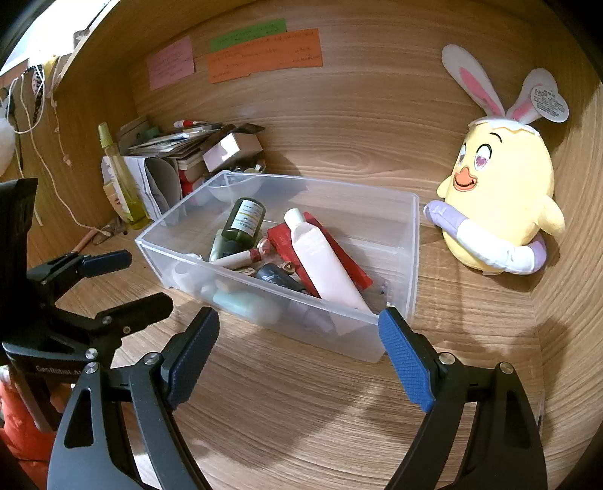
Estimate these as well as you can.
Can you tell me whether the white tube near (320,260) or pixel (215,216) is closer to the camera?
The white tube near (320,260) is in front.
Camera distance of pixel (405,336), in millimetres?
84 millimetres, roughly.
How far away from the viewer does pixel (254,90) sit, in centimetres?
About 31 centimetres from the camera.
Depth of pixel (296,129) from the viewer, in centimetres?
Estimated at 33 centimetres.
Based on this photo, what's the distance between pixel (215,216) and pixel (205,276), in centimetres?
My estimate is 15 centimetres.
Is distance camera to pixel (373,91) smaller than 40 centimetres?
yes
